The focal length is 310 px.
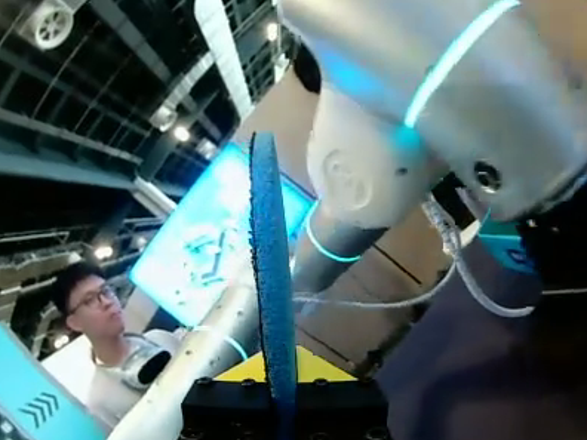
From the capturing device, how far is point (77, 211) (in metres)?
6.905

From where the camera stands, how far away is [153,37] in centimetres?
599.2

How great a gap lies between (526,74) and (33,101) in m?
7.338

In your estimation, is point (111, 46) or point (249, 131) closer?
point (249, 131)

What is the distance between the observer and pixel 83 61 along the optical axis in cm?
497.8

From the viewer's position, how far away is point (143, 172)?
816.5 centimetres

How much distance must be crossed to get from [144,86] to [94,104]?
148.4 centimetres

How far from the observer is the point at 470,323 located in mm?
676

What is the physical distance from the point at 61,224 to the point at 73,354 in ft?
18.313

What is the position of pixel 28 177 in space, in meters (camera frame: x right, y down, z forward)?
(-5.290, -0.944, 4.563)

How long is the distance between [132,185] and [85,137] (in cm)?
192.0

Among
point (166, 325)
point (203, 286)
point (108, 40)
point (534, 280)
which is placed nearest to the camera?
point (534, 280)

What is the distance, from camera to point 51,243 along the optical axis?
6342 millimetres

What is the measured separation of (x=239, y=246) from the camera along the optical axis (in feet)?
5.851

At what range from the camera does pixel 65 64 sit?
4.634m

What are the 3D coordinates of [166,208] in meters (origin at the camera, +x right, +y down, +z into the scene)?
(-3.496, -0.351, 8.150)

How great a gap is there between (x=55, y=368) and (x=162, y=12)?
23.902 ft

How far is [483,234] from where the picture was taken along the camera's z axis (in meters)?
0.652

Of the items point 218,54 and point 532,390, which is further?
point 218,54

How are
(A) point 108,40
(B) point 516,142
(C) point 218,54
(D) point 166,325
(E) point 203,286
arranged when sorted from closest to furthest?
(B) point 516,142 → (E) point 203,286 → (D) point 166,325 → (A) point 108,40 → (C) point 218,54

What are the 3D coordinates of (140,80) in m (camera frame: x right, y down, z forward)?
(-3.881, -3.612, 6.736)

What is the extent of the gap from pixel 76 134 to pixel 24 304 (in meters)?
4.521

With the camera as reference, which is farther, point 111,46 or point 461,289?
point 111,46
